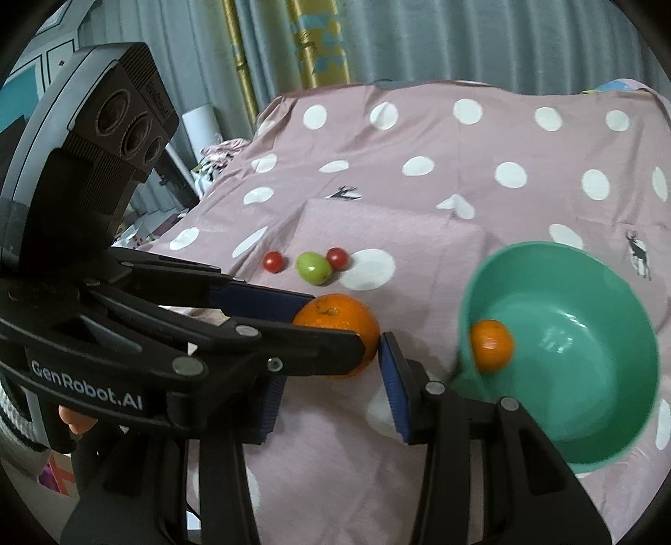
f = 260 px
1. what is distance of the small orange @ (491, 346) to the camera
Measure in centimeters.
17.2 centimeters
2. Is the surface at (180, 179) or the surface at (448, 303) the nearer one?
The surface at (448, 303)
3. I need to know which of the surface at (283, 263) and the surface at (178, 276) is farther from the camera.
The surface at (283, 263)
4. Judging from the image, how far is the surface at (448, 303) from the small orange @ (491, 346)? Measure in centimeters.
6.2 centimeters
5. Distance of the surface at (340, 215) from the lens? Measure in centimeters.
38.0 centimeters
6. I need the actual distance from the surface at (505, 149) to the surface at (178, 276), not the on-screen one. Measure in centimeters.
58.7 centimeters
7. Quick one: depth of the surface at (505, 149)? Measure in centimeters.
41.0 centimeters
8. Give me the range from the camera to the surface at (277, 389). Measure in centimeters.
8.2 centimeters
